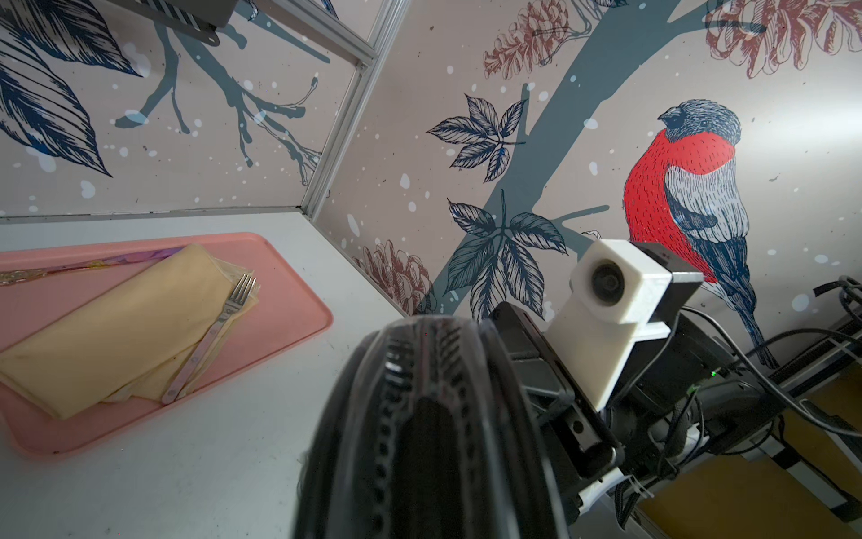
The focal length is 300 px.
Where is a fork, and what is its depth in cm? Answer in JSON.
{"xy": [244, 287], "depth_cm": 51.1}
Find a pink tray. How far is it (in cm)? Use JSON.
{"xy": [292, 315], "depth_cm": 54.7}
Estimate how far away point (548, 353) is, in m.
0.181
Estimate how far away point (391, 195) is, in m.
0.786
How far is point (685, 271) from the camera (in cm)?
14.1
